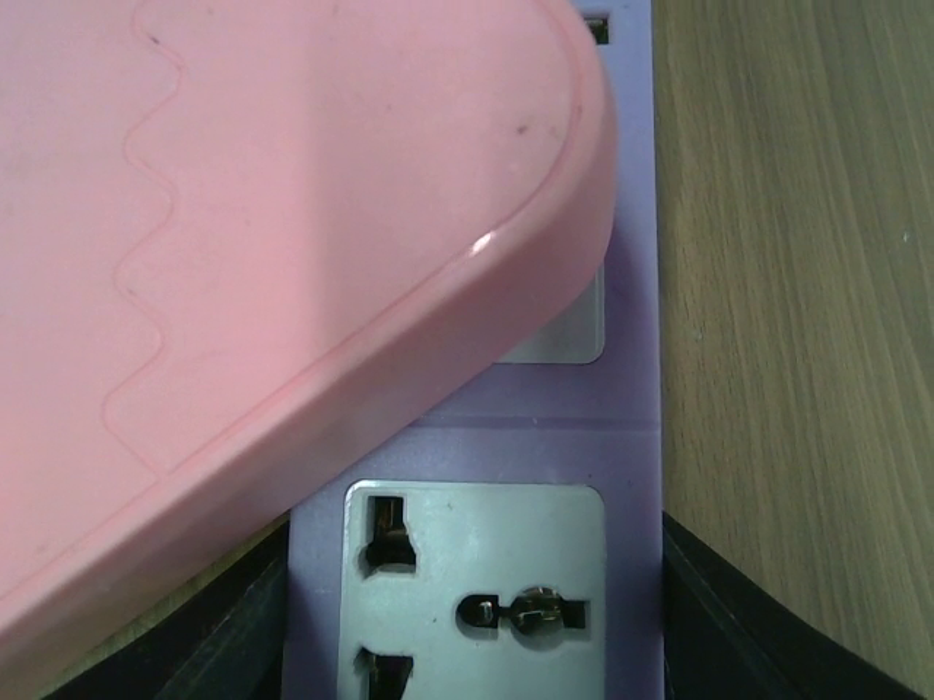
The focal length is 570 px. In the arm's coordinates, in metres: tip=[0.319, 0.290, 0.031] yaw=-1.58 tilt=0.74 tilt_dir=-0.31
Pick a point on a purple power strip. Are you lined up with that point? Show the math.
Purple power strip: pixel (482, 439)
Going straight down, the gripper lands at: (472, 548)
Error right in the picture ≈ -0.004 m
Error up in the picture ≈ 0.016 m
Picture right, in the arm's axes = (cos(yaw), sin(yaw)) = (cos(-1.58), sin(-1.58)) = (-0.009, -1.000)
Picture up, in the arm's axes = (-sin(yaw), cos(yaw)) = (1.000, -0.009)
Move = error right * picture right + error up * picture up = -0.004 * (-0.009, -1.000) + 0.016 * (1.000, -0.009) = (0.016, 0.004) m
Goal = tip + move = (0.319, 0.290) + (0.016, 0.004) = (0.335, 0.294) m
Distance to move = sqrt(0.016^2 + 0.004^2) = 0.016 m
Lined up (within 0.02 m)? 0.016 < 0.02, so yes
